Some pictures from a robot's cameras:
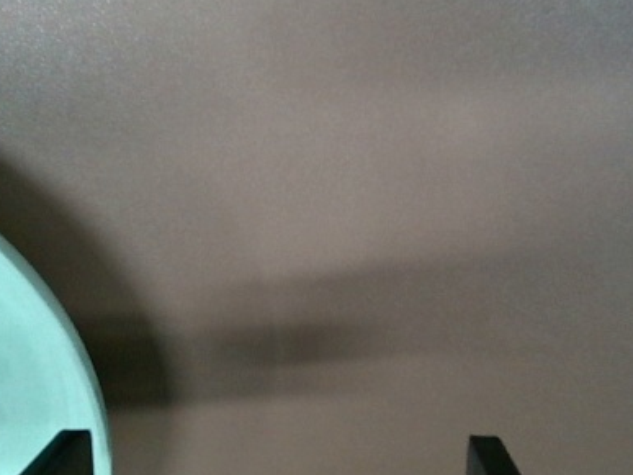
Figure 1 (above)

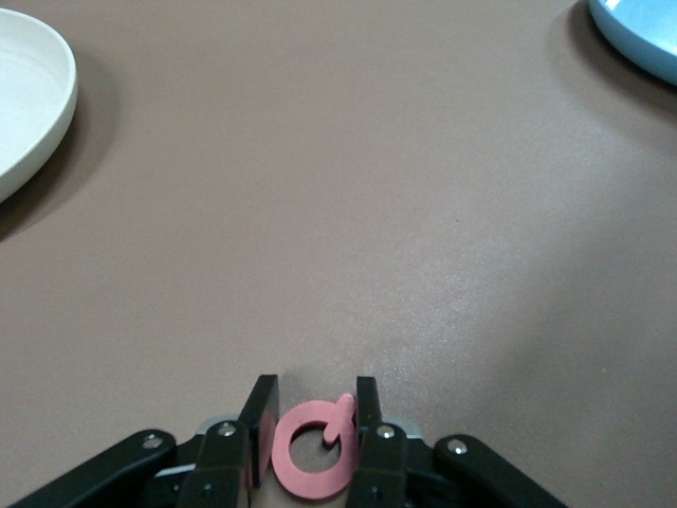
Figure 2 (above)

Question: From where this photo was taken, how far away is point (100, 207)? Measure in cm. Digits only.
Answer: 21.2

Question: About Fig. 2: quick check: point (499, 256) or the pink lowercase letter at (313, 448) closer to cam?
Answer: pink lowercase letter at (313, 448)

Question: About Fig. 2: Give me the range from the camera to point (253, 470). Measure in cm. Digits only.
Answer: 12.5

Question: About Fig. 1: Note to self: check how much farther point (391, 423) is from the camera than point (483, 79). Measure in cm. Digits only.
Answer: 4.1

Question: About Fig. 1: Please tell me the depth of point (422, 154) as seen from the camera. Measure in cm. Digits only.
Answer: 19.1

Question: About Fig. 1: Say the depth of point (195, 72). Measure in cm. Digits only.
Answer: 18.4

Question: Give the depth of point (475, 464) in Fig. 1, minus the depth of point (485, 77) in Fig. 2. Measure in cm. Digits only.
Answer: -12.8

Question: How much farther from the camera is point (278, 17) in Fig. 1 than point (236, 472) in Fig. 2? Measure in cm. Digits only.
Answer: 8.6

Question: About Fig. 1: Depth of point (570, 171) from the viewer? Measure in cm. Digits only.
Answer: 19.2

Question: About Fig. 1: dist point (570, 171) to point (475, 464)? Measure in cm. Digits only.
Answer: 9.7

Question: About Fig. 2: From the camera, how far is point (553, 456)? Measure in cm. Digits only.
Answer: 15.1

